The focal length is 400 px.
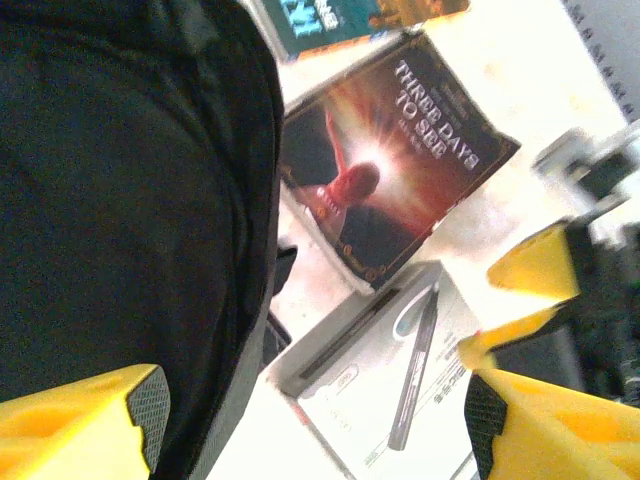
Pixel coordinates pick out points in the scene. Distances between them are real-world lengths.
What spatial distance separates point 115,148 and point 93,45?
0.06 m

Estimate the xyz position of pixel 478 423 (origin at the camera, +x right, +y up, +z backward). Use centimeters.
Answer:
(3.7, -4.1, -8.8)

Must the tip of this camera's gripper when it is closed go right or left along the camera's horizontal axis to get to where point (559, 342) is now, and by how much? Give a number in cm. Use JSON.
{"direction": "right", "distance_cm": 10.8}

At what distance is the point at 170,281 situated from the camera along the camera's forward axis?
20.6 cm

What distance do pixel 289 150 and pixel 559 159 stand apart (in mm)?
170

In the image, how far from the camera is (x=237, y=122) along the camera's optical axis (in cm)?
21.9

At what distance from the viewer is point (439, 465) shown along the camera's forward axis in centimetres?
27.8

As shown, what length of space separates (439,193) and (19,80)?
0.29 meters

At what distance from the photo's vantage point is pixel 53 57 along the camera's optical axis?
0.20 meters

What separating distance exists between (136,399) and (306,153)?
0.23 metres

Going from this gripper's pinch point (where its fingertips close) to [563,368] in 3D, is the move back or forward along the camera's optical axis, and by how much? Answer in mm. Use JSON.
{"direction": "forward", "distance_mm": 81}

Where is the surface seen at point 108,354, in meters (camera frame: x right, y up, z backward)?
(-0.107, -0.058, -0.203)

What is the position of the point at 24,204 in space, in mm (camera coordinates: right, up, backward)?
(-145, 19, -195)

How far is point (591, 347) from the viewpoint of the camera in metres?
0.17

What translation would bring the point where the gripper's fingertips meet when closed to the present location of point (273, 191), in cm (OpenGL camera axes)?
(-1.8, 5.7, -7.8)

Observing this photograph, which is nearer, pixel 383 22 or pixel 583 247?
pixel 583 247

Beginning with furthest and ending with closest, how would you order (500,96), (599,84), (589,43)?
(589,43) > (599,84) > (500,96)

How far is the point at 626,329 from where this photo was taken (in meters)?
0.17

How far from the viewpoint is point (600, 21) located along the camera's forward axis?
1.692 ft

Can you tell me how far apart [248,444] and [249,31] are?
245 mm

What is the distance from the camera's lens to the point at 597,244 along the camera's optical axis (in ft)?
0.83

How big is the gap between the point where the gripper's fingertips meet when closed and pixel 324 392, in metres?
0.16

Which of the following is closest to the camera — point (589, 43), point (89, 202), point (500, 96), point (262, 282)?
point (262, 282)

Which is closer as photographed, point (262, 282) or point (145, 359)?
point (262, 282)

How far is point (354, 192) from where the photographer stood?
0.30m

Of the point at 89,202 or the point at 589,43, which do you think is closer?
the point at 89,202

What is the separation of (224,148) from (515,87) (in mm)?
342
